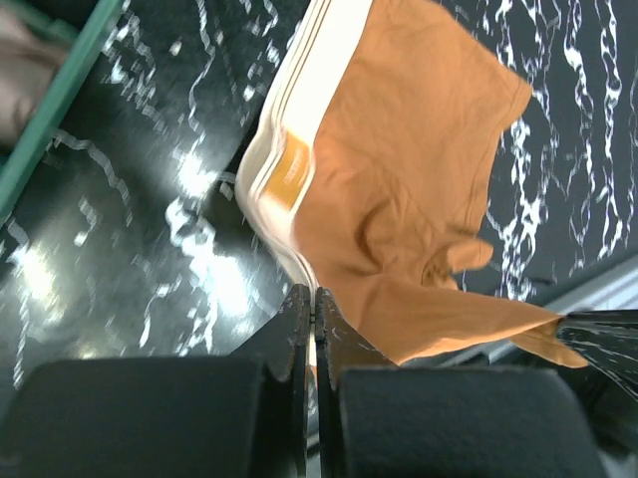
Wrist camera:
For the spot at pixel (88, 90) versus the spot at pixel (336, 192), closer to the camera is the spot at pixel (88, 90).
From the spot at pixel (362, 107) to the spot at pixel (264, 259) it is 5 inches.
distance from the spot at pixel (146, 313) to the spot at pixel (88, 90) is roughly 5 inches
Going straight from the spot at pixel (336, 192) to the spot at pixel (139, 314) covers 6 inches.
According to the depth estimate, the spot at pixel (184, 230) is 10 inches from the camera.
